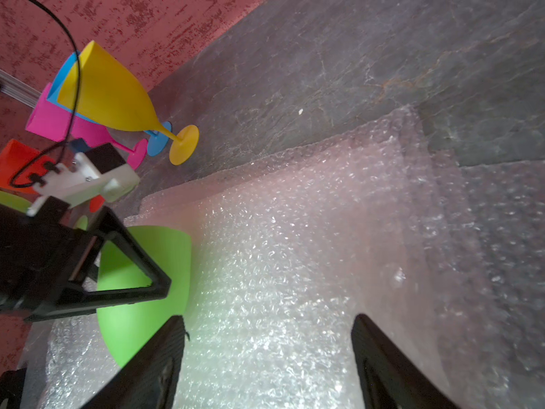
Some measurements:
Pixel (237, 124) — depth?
Around 0.342 meters.

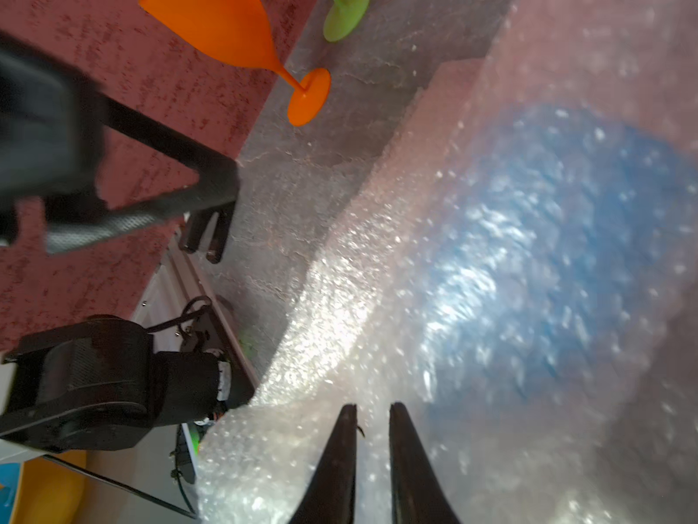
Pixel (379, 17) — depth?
Around 0.320 meters.

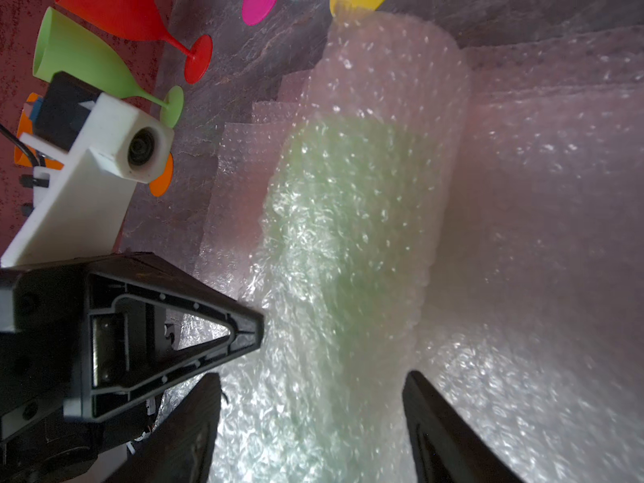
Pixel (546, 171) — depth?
Around 0.153 meters.

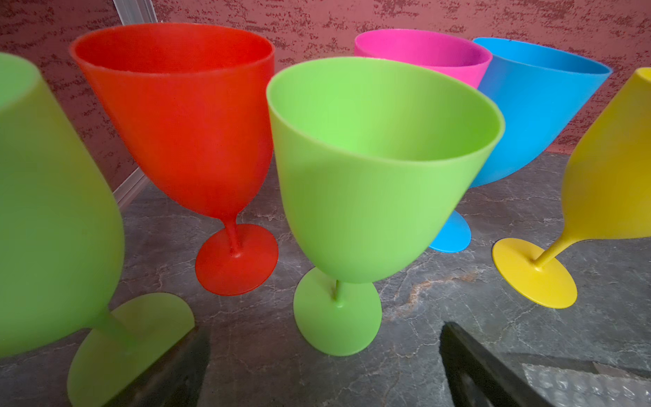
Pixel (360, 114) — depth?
Around 0.126 meters.

